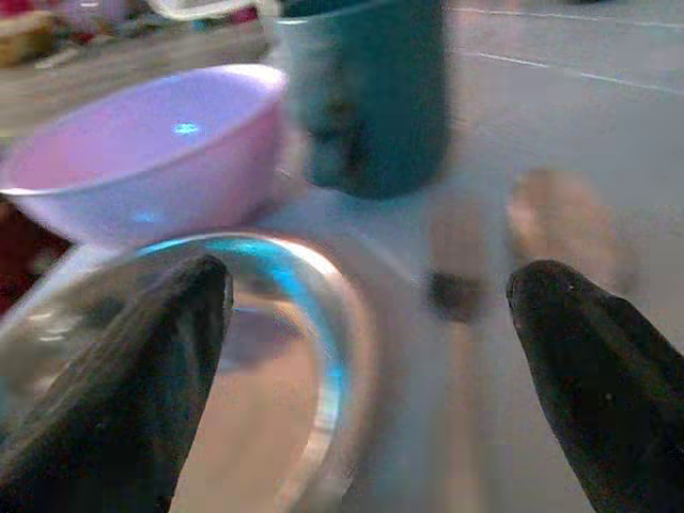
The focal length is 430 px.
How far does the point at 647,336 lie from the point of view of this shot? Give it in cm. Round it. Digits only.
7
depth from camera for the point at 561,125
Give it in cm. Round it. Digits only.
25
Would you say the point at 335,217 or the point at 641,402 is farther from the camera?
point at 335,217
